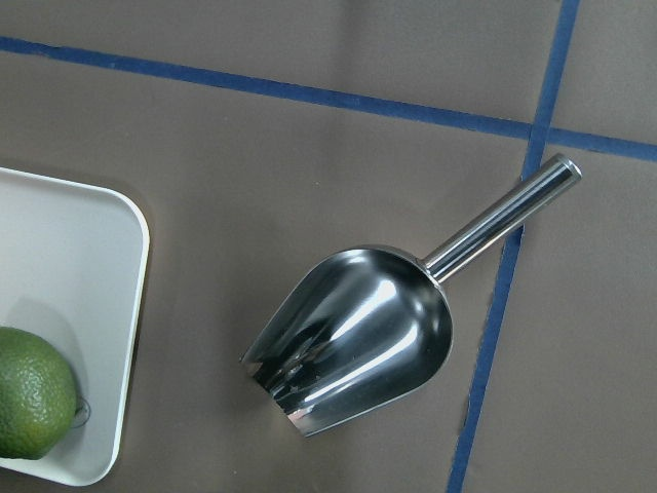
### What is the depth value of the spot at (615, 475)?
0.321 metres

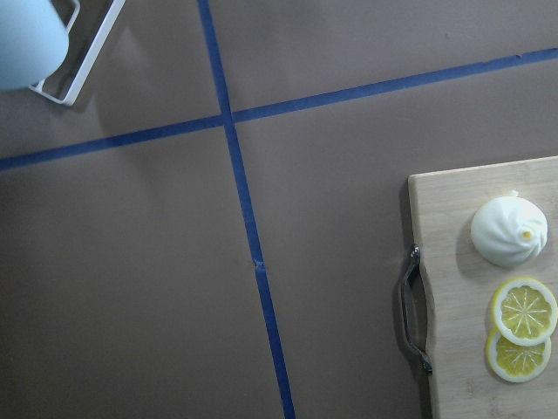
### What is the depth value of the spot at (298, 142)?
0.365 metres

